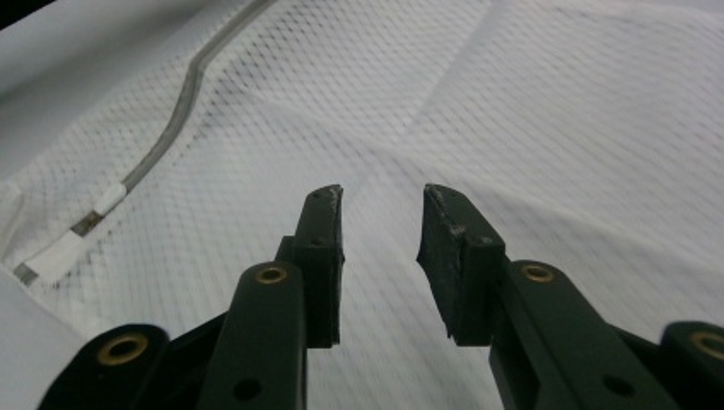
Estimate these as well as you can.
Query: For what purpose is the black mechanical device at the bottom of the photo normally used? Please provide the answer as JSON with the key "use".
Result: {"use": "grasping and holding objects"}
Query: Is pixel (190,94) or is pixel (58,31) the farther one from the camera?
Result: pixel (58,31)
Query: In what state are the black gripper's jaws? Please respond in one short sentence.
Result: The jaws are open.
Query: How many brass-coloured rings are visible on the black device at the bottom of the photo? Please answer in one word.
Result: Four
